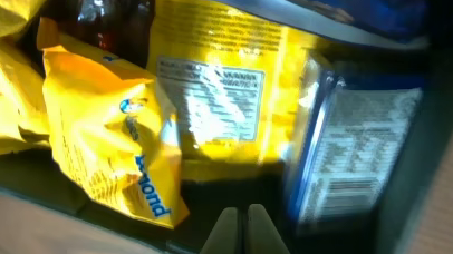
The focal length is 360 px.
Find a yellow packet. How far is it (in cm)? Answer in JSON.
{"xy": [109, 107], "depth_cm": 11.4}
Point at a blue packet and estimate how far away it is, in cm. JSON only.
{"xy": [358, 103], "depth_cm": 12.0}
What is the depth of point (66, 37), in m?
0.137
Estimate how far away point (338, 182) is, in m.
0.135
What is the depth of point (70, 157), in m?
0.130
